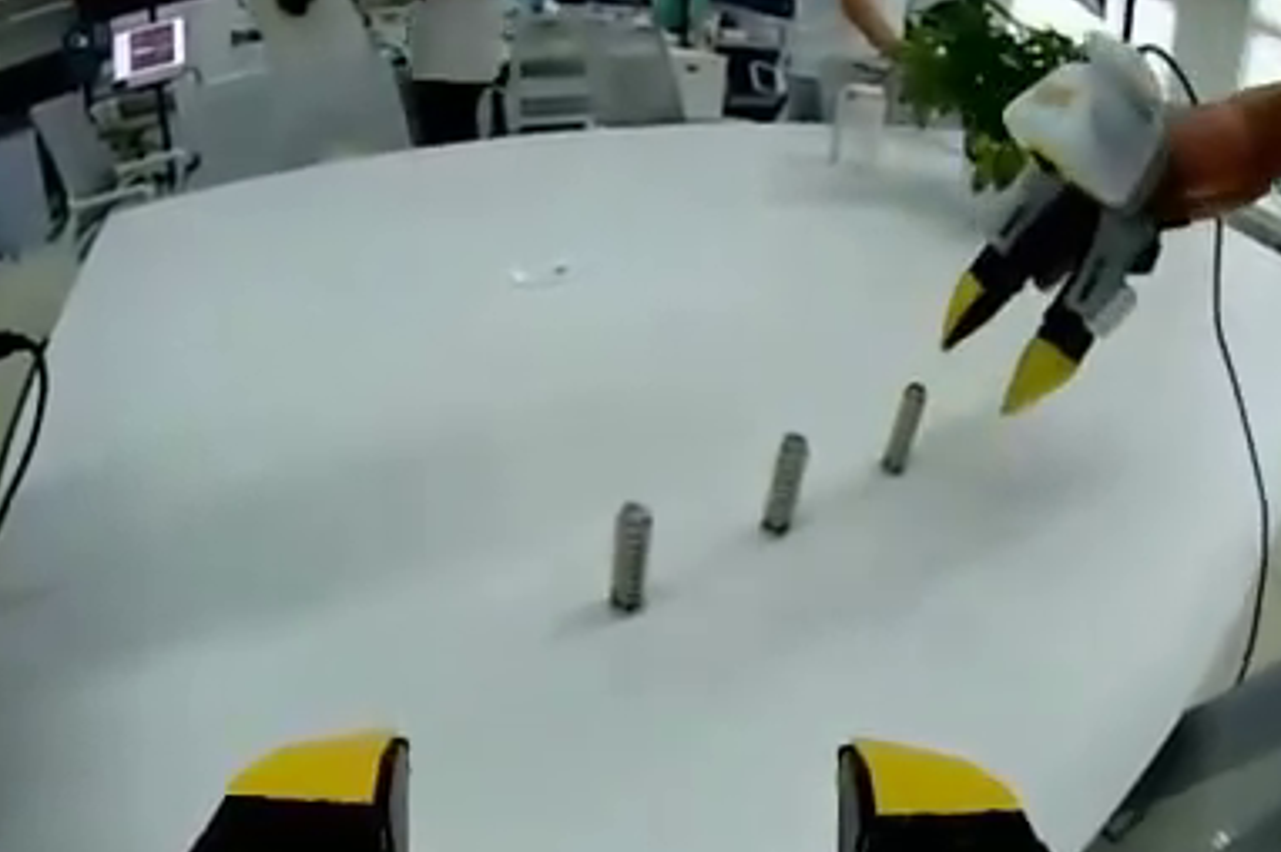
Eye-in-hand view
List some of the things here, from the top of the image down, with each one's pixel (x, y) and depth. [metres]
1. computer monitor: [145, 55], 2.309 m
2. gray mesh chair: [635, 82], 2.609 m
3. gray mesh chair: [548, 85], 2.794 m
4. silver metal cylinder: [793, 454], 0.335 m
5. silver metal cylinder: [632, 531], 0.287 m

